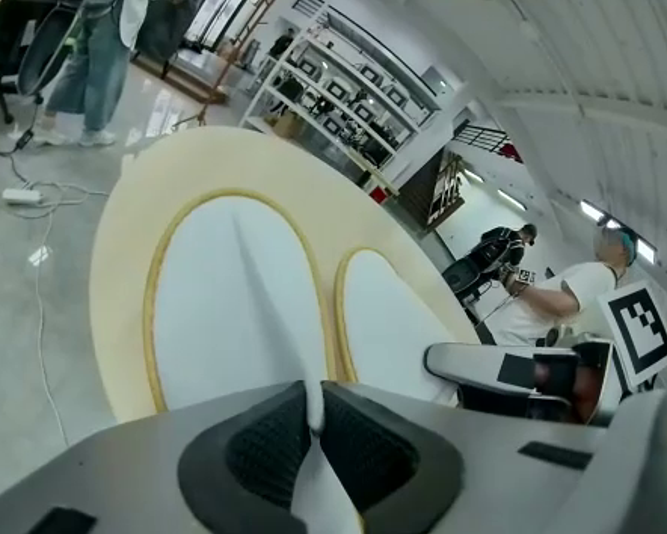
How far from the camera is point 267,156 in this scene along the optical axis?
0.467m

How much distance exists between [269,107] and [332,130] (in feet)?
3.715

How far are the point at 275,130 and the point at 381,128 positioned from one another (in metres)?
1.455

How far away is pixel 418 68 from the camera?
6.727m

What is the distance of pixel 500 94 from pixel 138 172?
4.405 m

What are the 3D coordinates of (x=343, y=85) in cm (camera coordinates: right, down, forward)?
(16.1, -233.8, 248.8)

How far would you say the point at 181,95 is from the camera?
2.202 meters

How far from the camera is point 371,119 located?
9.106 ft

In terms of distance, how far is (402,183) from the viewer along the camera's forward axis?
17.685 ft

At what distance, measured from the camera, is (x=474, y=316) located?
4521mm

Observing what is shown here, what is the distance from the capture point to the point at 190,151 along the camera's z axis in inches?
11.07

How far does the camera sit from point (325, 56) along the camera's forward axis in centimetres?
233.7

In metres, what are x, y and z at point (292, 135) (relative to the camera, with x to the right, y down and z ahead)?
(-0.576, -1.915, 2.993)

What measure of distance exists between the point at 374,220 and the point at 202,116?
2.116 meters

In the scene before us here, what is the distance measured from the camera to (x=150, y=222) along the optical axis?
172mm

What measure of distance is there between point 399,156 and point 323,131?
1112 mm

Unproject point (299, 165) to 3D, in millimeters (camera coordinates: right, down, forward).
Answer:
(-87, -271, 570)

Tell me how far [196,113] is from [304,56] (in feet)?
5.196
